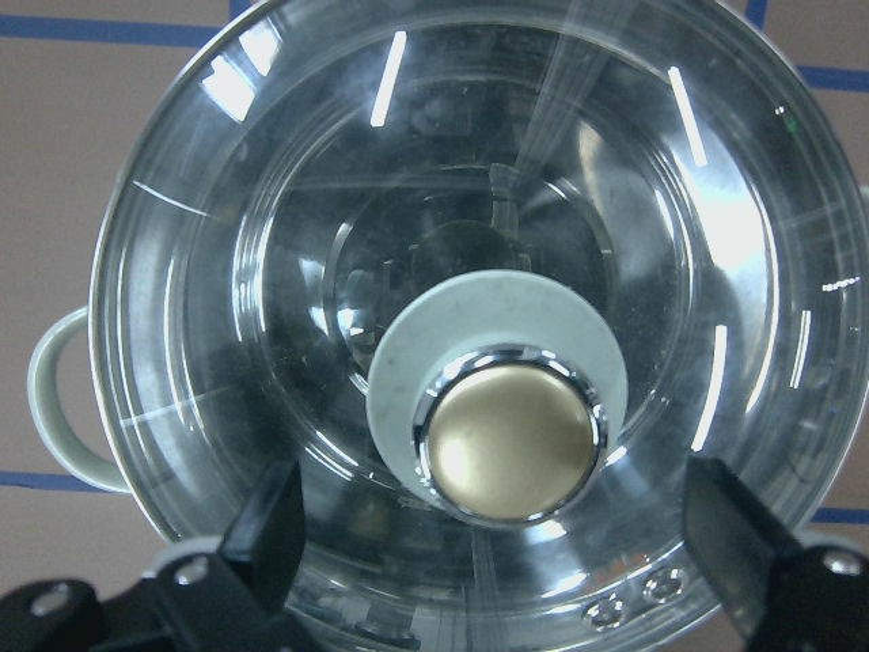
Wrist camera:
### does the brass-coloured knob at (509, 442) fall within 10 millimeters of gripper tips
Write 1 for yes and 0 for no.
0

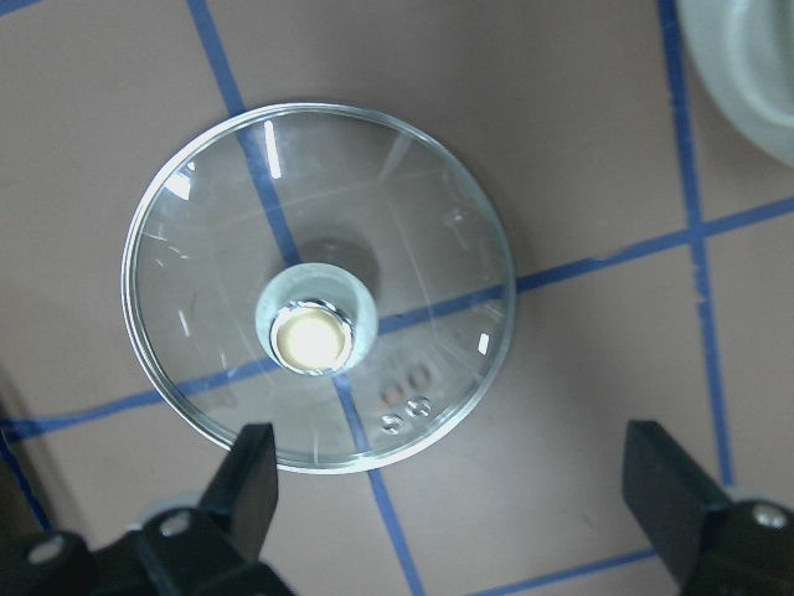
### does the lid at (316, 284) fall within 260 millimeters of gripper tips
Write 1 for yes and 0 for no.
1

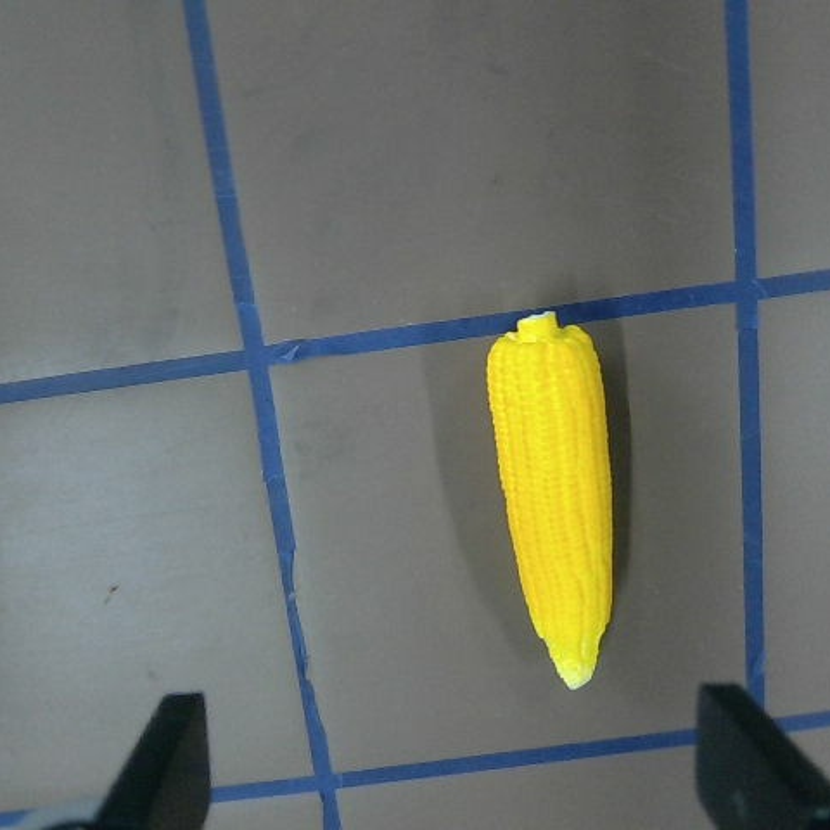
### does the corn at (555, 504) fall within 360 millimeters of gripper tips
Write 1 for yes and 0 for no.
1

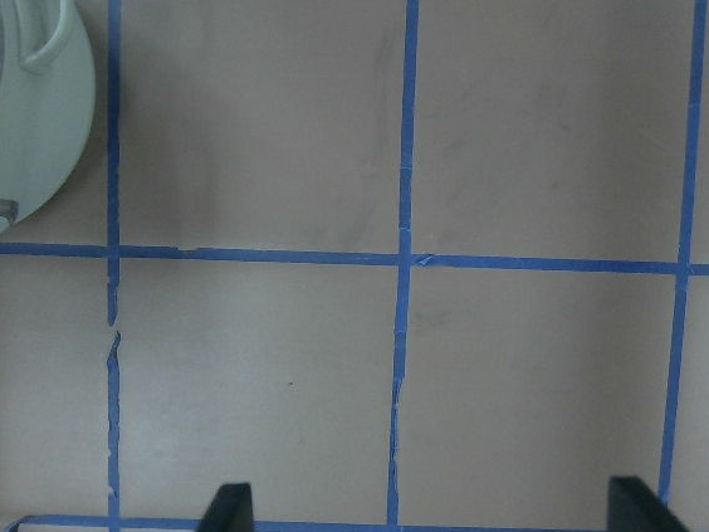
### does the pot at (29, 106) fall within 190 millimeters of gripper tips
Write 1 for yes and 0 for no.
0

